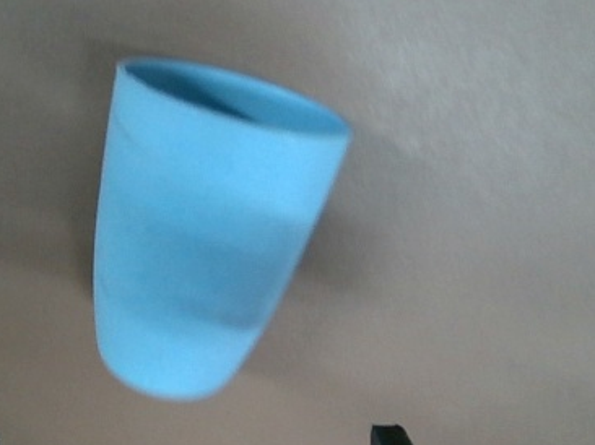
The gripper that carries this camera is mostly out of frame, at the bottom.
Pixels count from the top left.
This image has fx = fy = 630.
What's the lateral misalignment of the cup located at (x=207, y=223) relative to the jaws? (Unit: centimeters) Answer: Right: 0.5 cm
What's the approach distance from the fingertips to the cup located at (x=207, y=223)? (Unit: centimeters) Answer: 2.3 cm
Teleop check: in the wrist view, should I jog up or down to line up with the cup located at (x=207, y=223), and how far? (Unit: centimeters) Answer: Up: 5.3 cm
